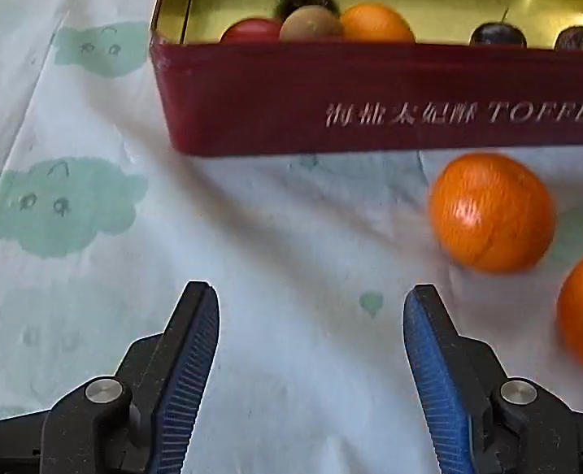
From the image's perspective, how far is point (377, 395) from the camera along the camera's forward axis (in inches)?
5.47

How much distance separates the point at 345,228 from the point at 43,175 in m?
0.118

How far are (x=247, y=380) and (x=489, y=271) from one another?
8.0 cm

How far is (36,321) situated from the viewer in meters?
0.148

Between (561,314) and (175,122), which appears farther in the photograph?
(175,122)

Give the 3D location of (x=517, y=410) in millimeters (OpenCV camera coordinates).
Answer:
(37, 30, 74)

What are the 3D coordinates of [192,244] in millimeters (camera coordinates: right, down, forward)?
(-33, 3, 165)

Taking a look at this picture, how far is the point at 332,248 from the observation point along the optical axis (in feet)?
0.542

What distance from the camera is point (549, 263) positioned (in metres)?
0.162

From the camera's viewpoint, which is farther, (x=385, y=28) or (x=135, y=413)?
(x=385, y=28)

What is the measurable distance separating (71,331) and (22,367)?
2.1 centimetres

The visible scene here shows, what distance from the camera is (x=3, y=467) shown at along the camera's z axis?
0.068 m

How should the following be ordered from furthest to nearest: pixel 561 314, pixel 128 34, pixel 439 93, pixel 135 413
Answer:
pixel 128 34 > pixel 439 93 > pixel 561 314 > pixel 135 413

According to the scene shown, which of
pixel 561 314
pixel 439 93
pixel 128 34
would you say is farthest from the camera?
pixel 128 34

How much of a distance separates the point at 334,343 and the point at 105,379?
3.12 inches

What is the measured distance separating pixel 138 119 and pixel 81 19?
9.3cm

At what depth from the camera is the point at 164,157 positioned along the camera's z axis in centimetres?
18.4

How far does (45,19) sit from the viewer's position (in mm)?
234

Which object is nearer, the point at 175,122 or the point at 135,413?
the point at 135,413

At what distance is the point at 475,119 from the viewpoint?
17.4cm

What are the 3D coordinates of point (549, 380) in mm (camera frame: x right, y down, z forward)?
(80, 48, 140)

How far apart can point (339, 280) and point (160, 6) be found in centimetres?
11.1

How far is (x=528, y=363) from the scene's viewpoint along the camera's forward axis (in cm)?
14.3
